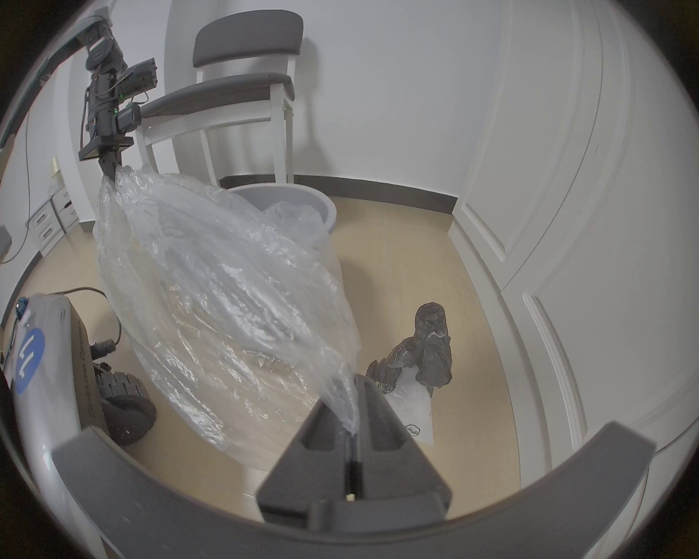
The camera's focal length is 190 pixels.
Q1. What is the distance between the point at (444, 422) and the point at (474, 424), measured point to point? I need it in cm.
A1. ~6.7 cm

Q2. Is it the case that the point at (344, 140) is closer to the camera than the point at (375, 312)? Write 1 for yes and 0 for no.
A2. 0

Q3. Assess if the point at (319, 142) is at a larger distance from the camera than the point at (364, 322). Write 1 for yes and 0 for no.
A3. 1

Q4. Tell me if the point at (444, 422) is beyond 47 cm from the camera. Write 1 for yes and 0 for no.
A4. 0

